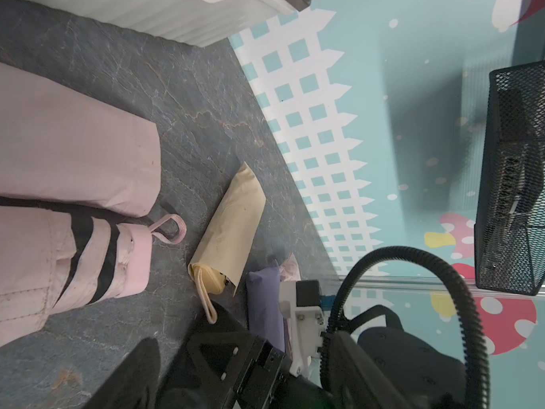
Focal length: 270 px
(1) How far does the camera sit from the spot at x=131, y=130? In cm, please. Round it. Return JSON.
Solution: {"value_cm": 21}
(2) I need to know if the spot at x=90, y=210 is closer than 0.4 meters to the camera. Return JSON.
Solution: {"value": true}
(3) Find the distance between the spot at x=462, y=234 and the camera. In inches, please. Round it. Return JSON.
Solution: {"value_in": 29}
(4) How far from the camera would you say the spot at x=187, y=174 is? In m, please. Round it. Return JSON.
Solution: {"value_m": 0.31}
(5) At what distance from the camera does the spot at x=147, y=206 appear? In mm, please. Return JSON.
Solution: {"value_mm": 226}
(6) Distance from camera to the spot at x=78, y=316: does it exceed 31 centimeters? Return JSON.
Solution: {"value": false}
